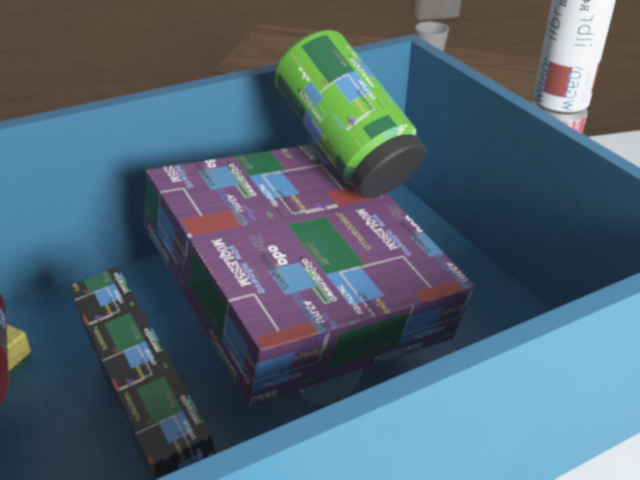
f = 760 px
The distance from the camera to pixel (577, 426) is 52.1 centimeters.
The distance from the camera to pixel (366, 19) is 336.1 centimeters.
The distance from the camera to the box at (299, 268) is 55.2 centimeters.
